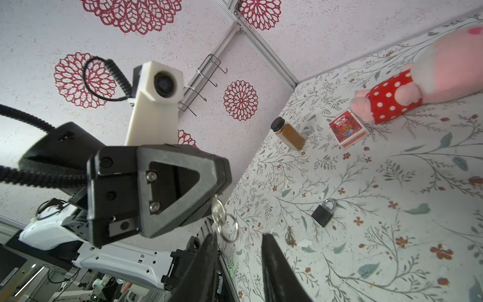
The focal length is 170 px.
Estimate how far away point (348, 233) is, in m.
0.284
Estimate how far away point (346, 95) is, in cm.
48.1
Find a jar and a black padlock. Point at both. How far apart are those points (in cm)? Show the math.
Jar: at (289, 135), depth ≈ 48.9 cm
Black padlock: at (322, 214), depth ≈ 32.7 cm
Offset in the image plane ≈ 15.4 cm
Depth offset = 48.9 − 32.7 = 16.2 cm
Distance = √(offset in the image plane² + depth offset²) = √(15.4² + 16.2²) = 22.4 cm
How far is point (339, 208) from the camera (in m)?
0.319
